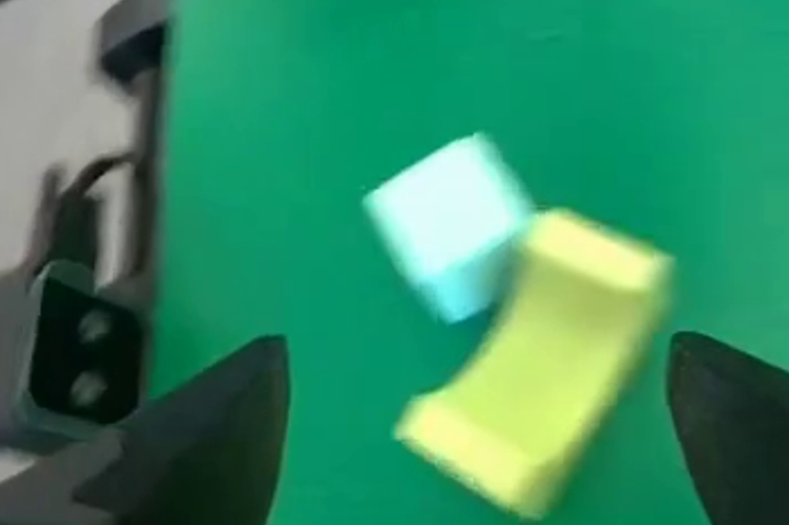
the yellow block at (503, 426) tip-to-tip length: 61 mm
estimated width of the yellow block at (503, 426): 31 mm
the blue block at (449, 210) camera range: 174 mm
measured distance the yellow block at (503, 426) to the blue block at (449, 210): 51 mm
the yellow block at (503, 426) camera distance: 157 mm
